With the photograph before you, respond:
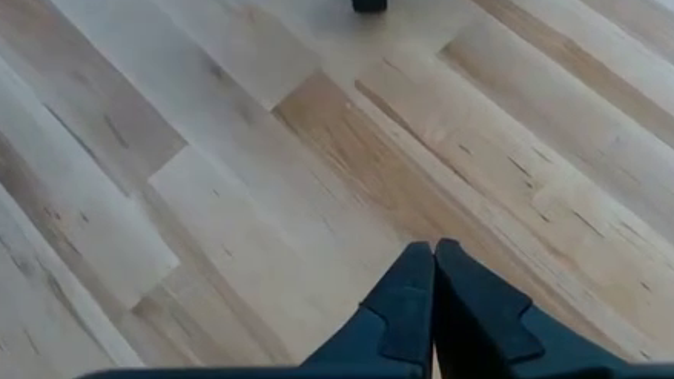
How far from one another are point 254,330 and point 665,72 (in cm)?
26.3

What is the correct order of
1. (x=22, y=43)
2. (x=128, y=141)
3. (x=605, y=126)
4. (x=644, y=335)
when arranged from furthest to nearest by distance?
(x=22, y=43) > (x=128, y=141) > (x=605, y=126) > (x=644, y=335)

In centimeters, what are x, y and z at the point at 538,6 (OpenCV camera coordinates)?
(12.1, -11.0, 28.5)

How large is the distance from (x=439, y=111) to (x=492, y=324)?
0.219 metres

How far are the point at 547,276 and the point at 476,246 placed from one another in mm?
37

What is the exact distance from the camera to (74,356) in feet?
0.848

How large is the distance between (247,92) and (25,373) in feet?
0.588

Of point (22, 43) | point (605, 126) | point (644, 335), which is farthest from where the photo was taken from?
point (22, 43)

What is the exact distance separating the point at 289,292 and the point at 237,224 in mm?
46

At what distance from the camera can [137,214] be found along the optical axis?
27.7 centimetres

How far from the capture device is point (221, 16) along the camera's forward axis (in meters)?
0.311

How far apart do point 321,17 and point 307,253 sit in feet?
0.471

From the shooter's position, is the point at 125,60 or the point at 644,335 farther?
the point at 125,60

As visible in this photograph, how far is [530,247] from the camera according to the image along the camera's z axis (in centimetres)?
24.3

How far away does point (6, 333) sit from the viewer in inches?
10.50

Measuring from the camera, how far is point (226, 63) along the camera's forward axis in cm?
30.0

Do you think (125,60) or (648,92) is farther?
(125,60)

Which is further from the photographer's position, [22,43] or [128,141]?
[22,43]

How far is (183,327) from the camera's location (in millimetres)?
255

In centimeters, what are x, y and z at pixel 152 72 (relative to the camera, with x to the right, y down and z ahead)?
(-10.7, -6.9, 30.4)

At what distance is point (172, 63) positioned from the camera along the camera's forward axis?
0.304m

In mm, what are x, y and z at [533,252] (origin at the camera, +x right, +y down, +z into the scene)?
(99, 32, 243)

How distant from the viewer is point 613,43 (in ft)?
0.890
